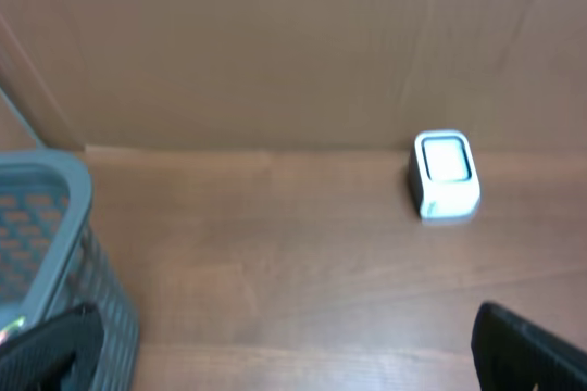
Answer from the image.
how far till the fingertips are even with the grey basket at [16, 253]
In centimeters, please. Tell me briefly.
Answer: The grey basket at [16, 253]: 26.3 cm.
Measure the sideways offset of the grey basket at [16, 253] from the jaws. In centimeters, please. Tell me briefly.
Answer: About 30.6 cm to the left, I think.
